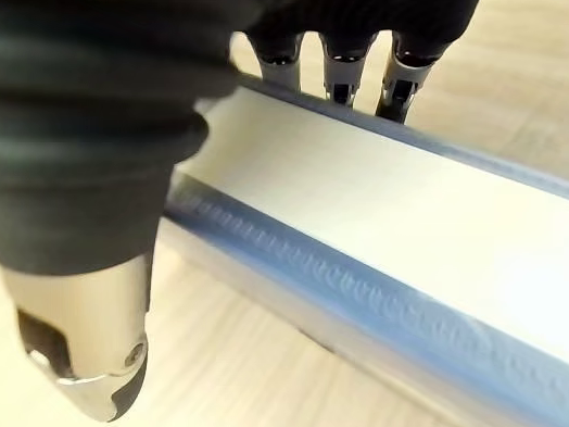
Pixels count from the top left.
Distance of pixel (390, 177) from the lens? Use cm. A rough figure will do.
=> 11 cm
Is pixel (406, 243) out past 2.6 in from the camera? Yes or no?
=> yes
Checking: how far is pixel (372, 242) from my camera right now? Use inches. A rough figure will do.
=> 4 in
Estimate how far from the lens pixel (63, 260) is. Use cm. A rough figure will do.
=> 6 cm
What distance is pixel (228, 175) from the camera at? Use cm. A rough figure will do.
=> 11 cm
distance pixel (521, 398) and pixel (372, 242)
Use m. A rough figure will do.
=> 0.05 m
